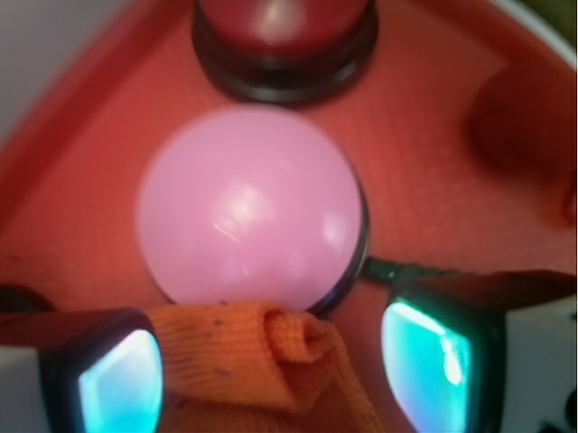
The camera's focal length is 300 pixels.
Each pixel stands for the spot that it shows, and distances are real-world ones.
A straight line from the spot at pixel x=294, y=44 to the spot at pixel x=548, y=131 would be 3.8 inches long.
From the viewpoint of this photo, the spot at pixel x=269, y=193 is 3.5 inches away.
Between the spot at pixel x=235, y=234 and the spot at pixel x=314, y=356, the distance is 1.6 inches.
In this photo, of the spot at pixel x=548, y=131 and the spot at pixel x=314, y=356, the more distant one is the spot at pixel x=548, y=131.
The spot at pixel x=294, y=44 is at a depth of 4.3 inches.
A string stretched from the spot at pixel x=269, y=193 to the spot at pixel x=561, y=152 would measure 4.2 inches.
The camera is separated from the spot at pixel x=275, y=175 by 3.6 inches.
